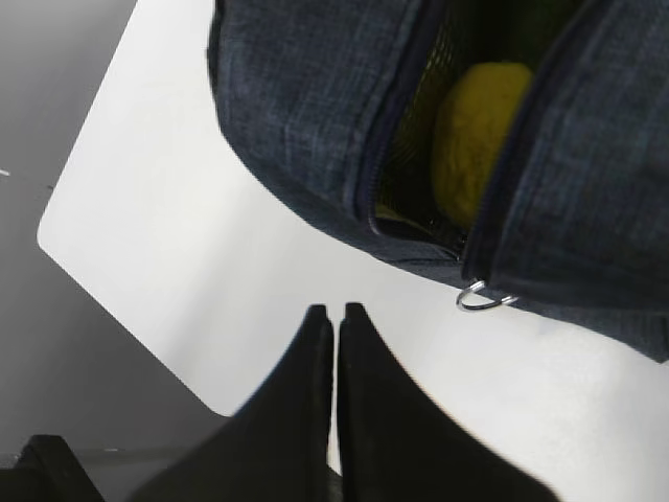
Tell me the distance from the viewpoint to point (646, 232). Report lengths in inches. Maybe 3.4 inches.
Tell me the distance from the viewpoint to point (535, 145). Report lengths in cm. I'd estimate 9.6 centimetres.
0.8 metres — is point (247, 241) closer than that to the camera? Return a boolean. True
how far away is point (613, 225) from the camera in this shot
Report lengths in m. Around 0.090 metres.
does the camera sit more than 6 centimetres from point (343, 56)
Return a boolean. True
